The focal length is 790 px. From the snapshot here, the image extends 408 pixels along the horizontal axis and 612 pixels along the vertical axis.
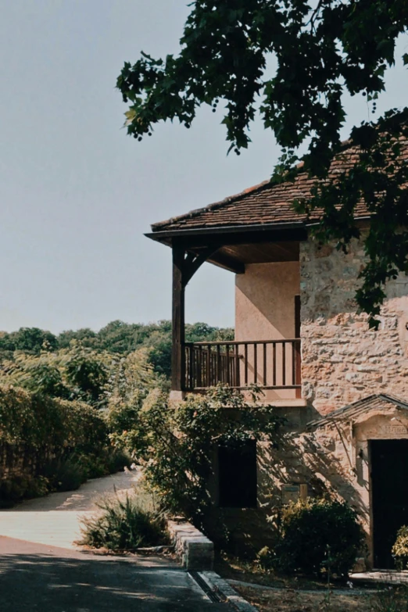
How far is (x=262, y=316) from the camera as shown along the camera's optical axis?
1780 cm

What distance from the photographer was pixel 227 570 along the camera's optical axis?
12.0m

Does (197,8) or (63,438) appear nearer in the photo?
(197,8)

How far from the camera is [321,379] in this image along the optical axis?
1428 cm

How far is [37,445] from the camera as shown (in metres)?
18.2

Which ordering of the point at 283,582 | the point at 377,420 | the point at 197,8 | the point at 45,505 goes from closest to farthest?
the point at 197,8 → the point at 283,582 → the point at 377,420 → the point at 45,505

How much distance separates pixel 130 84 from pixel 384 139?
3330 millimetres

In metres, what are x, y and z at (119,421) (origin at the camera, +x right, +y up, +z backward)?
(-1.48, -2.02, -13.87)

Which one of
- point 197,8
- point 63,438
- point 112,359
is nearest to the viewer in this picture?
point 197,8

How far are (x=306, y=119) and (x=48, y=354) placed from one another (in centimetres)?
1898

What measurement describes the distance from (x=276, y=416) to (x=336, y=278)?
2730 millimetres

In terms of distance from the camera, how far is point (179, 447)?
14.1m

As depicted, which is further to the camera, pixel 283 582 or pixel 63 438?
pixel 63 438

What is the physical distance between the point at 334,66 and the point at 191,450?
24.4 feet

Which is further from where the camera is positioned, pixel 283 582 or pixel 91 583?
pixel 283 582

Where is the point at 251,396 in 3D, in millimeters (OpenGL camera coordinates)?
(896, -1717, -15008)

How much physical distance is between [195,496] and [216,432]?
120 centimetres

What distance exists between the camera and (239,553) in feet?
46.0

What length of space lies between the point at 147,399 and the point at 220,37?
7435 mm

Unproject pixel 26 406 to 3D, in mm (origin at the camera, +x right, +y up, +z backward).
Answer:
(-3896, -2202, -17438)

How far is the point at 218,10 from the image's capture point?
823cm

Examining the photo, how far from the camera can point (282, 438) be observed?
14227 mm

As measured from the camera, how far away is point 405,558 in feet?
41.9
